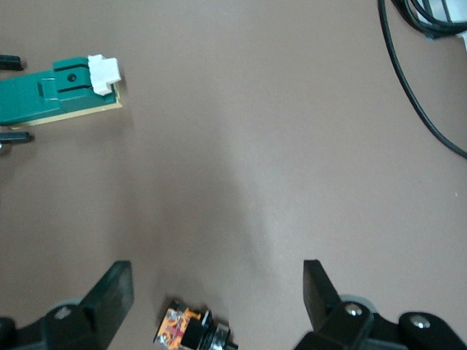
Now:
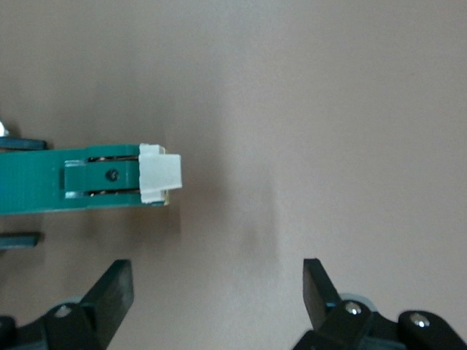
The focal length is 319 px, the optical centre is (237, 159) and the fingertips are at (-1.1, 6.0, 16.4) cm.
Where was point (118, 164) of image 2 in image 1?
[75, 70]
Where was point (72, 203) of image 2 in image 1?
[49, 105]
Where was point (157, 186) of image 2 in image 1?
[103, 80]
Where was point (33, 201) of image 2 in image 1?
[23, 109]
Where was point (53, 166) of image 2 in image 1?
[34, 83]
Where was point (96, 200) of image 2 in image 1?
[64, 95]
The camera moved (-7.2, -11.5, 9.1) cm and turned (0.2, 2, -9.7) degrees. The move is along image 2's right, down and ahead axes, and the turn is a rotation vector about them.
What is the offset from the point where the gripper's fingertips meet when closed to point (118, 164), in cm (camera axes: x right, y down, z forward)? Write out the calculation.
In image 1: (75, 70)
Lens distortion: small
With the camera's turn undone = (75, 70) rotated by (-0.2, -2, 9.7) degrees = (79, 42)
Shift in y = 42 - 164 = -122 px
Pixels from centre = 42 - 159 = -117 px
Depth = (focal length × move down - pixels from centre × move ahead) / shift = (319 × (-11.5) - (-117) × 9.1) / (-122) = (-3668.5 - (-1064.7)) / (-122) = -2603.8 / (-122) = 21.3 cm
Right of the camera = (x - centre x) × depth / focal length = (118 - 237) × 21.3 / 319 = -7.9 cm
Down from the camera = (y - centre y) × depth / focal length = (164 - 159) × 21.3 / 319 = 0.3 cm
Offset = (right, down, depth) - fingertips = (-7.9, 0.3, 21.3) - (-1.1, 6.0, 16.4) = (-6.8, -5.7, 4.9) cm
Between the fingers? no
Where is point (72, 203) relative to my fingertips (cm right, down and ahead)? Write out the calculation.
In image 1: (49, 105)
Lens distortion: small
With the camera's turn undone = (49, 105) rotated by (-0.2, -2, 9.7) degrees = (46, 73)
Shift in y = 73 - 203 = -130 px
Pixels from centre = 73 - 159 = -86 px
Depth = (focal length × move down - pixels from centre × move ahead) / shift = (319 × (-11.5) - (-86) × 9.1) / (-130) = (-3668.5 - (-782.6)) / (-130) = -2885.9 / (-130) = 22.2 cm
Right of the camera = (x - centre x) × depth / focal length = (72 - 237) × 22.2 / 319 = -11.5 cm
Down from the camera = (y - centre y) × depth / focal length = (203 - 159) × 22.2 / 319 = 3.1 cm
Offset = (right, down, depth) - fingertips = (-11.5, 3.1, 22.2) - (-1.1, 6.0, 16.4) = (-10.4, -2.9, 5.8) cm
Between the fingers? no
